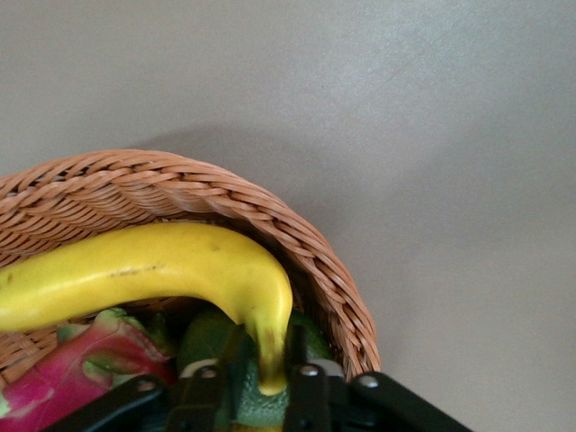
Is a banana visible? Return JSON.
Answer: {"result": true}
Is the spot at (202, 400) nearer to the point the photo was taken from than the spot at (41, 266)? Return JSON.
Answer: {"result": true}
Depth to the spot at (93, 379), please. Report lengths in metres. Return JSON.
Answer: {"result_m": 0.161}
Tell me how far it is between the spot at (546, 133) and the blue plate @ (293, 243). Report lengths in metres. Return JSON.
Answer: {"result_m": null}
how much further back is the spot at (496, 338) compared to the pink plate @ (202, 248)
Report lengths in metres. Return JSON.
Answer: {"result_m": null}
